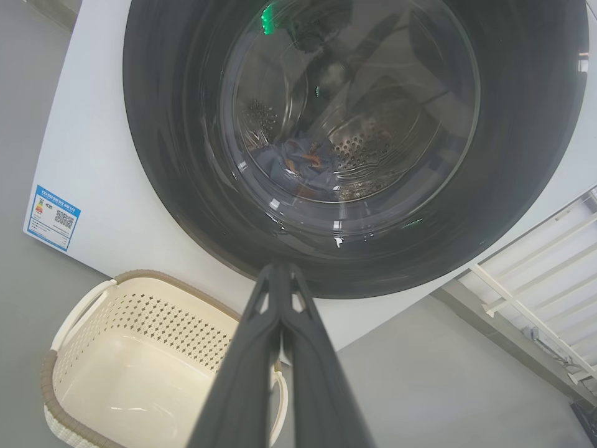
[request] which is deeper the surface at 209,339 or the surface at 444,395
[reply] the surface at 444,395
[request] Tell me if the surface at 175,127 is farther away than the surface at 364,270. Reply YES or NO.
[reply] NO
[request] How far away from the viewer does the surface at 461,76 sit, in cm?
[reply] about 31.5 centimetres
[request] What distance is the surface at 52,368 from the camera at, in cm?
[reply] about 29.1 centimetres
